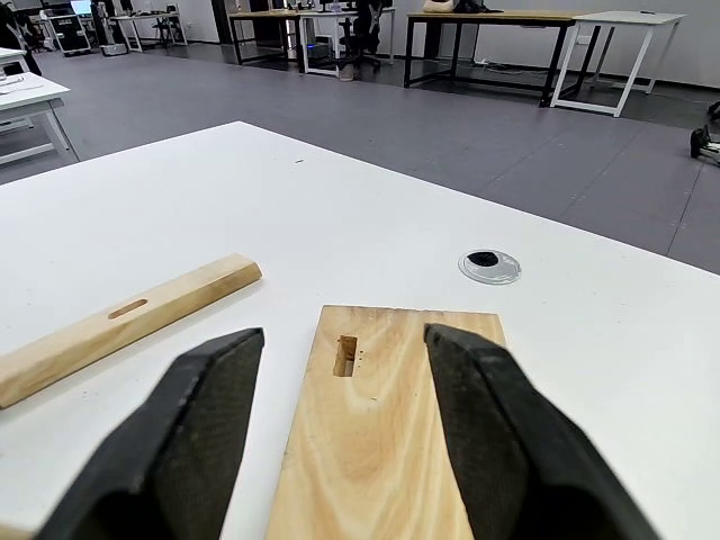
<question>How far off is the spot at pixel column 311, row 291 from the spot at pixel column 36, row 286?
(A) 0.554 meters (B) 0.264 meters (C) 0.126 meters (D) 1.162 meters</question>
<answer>(B) 0.264 meters</answer>
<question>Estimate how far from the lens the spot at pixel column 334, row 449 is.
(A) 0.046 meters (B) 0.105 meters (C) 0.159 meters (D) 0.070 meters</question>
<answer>(C) 0.159 meters</answer>
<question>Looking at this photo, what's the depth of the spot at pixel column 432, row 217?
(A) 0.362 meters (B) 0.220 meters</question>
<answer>(A) 0.362 meters</answer>
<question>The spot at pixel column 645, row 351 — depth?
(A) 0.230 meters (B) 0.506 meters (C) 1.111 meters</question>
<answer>(A) 0.230 meters</answer>
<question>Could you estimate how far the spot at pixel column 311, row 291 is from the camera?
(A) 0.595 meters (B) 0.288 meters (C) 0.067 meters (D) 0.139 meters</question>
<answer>(B) 0.288 meters</answer>
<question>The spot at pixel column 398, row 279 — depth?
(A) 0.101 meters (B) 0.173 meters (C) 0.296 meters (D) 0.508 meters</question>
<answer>(C) 0.296 meters</answer>
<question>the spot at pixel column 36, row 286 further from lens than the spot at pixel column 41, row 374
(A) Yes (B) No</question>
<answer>(A) Yes</answer>
